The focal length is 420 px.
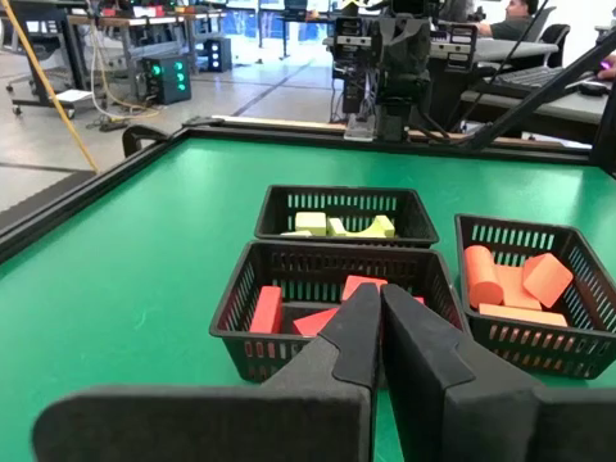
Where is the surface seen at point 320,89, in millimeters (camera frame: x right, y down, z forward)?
(160, -1765, 5194)

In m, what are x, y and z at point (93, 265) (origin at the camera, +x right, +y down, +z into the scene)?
(-0.199, 0.032, 0.400)

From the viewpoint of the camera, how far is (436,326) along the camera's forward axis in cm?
7.7

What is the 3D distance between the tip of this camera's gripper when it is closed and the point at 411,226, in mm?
299

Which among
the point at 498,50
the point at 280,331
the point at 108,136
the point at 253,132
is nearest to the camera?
the point at 280,331

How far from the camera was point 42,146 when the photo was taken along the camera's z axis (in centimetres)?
323.1

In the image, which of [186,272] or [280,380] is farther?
[186,272]

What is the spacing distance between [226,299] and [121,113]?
173.33 inches

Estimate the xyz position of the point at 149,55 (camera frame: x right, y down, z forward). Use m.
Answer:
(-1.640, -1.823, 4.454)

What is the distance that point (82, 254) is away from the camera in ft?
1.362

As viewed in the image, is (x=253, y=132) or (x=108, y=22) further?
(x=108, y=22)

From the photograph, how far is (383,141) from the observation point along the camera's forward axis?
70.9 centimetres

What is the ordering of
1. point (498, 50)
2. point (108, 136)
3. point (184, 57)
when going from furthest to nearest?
point (184, 57) → point (108, 136) → point (498, 50)

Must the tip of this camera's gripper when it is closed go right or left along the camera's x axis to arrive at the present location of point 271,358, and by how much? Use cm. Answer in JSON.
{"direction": "left", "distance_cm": 4.0}

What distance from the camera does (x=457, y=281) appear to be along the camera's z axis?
14.69 inches

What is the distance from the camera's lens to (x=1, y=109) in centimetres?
413.1

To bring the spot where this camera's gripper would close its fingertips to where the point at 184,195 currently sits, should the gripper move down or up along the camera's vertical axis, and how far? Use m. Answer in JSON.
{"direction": "up", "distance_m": 0.065}

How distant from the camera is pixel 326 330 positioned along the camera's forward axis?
78 millimetres

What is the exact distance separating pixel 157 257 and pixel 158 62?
4555mm

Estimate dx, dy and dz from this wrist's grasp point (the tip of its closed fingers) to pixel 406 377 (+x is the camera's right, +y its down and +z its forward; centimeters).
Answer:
(0.0, 0.8, -3.0)

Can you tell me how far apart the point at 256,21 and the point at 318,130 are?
563.8 centimetres

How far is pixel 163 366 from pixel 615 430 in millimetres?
296

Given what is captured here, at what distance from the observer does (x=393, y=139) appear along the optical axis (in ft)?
2.328

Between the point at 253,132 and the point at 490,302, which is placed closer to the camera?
the point at 490,302

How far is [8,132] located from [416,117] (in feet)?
12.507

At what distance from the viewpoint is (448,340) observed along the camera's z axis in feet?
0.233

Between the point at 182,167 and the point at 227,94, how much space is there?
463.4 centimetres
